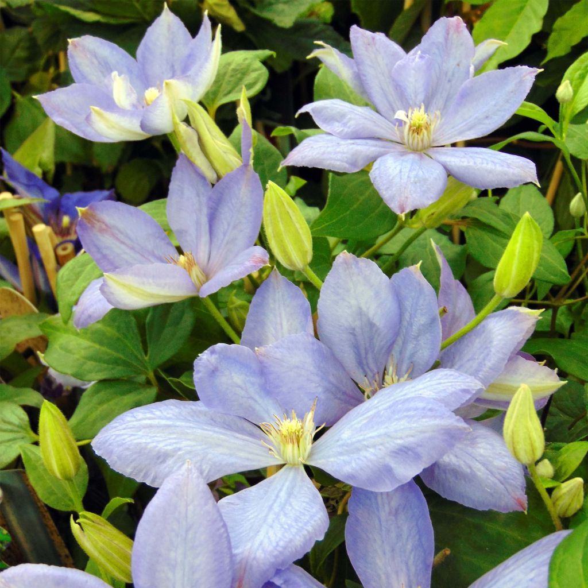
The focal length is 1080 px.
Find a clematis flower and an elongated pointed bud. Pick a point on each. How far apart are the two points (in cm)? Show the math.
Clematis flower: at (418, 115), depth ≈ 57.3 cm
Elongated pointed bud: at (286, 228), depth ≈ 50.5 cm
Gap across the image ≈ 9.5 cm
Depth gap = 57.3 - 50.5 = 6.8 cm
Straight-line distance = √(gap across the image² + depth gap²) = √(9.5² + 6.8²) = 11.7 cm
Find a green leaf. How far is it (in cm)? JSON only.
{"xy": [97, 347], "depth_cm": 63.3}
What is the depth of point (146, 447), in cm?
45.8
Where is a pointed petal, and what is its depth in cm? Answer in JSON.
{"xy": [180, 442], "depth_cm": 46.1}
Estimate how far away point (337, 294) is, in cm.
48.3
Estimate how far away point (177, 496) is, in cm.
41.9
